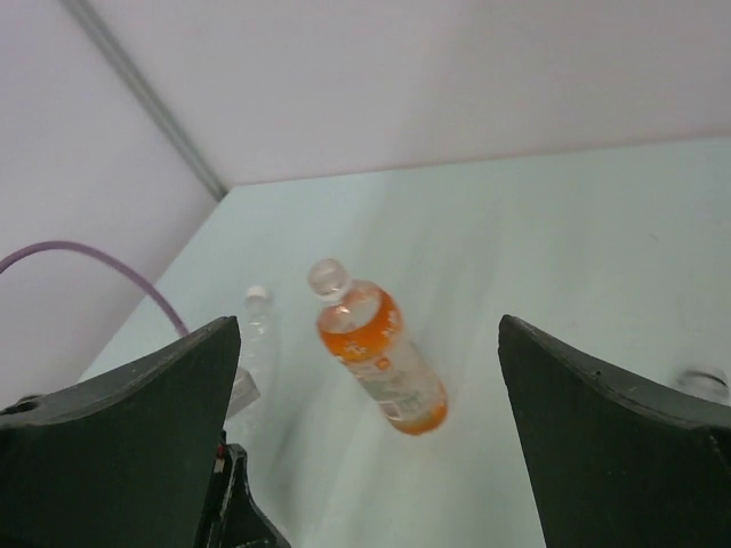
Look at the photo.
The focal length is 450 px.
Measured across, the orange-tinted bottle at [361, 330] comes to 5.4 centimeters.
